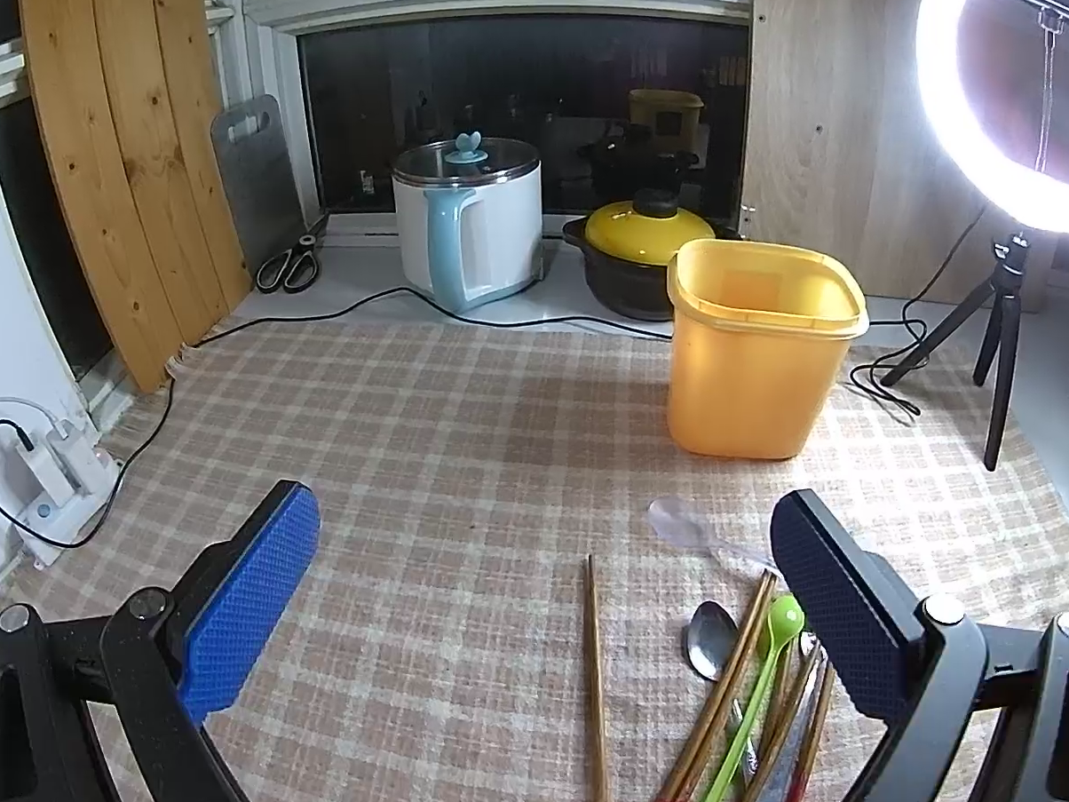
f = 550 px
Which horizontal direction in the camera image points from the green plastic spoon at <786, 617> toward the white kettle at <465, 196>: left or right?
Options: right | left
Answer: left
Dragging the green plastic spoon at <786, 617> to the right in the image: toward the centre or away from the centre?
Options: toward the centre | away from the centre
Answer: away from the centre
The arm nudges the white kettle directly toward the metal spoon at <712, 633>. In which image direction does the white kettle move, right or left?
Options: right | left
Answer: right
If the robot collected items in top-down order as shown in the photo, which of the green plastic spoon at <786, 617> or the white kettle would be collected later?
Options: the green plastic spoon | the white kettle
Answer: the green plastic spoon
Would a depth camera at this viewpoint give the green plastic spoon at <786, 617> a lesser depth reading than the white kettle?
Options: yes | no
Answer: yes
